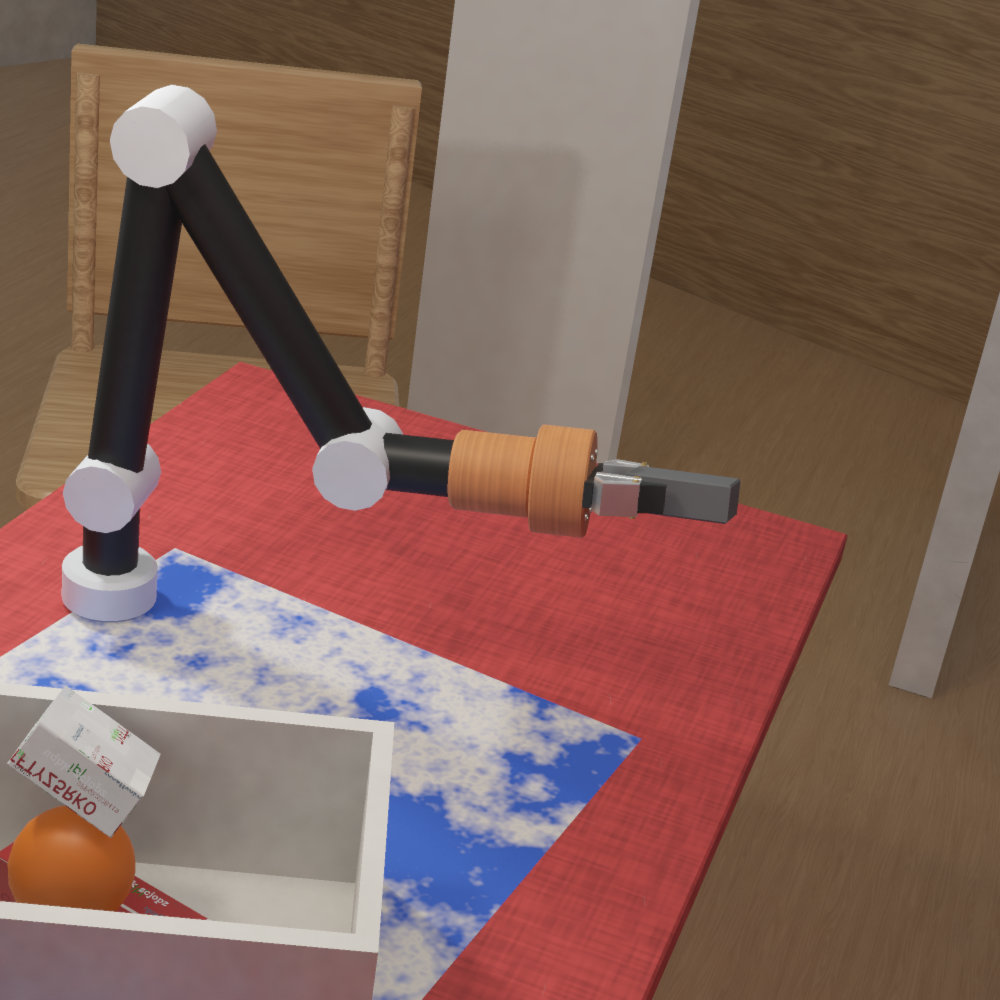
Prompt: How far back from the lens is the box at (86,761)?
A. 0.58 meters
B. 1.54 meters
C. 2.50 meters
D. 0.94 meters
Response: D

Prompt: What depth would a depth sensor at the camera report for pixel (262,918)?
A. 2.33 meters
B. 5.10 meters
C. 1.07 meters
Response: C

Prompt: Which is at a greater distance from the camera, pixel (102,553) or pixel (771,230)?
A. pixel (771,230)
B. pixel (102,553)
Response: A

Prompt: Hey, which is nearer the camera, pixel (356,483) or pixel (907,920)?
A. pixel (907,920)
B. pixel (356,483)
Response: B

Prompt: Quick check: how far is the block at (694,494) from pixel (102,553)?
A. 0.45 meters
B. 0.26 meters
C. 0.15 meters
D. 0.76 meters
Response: A

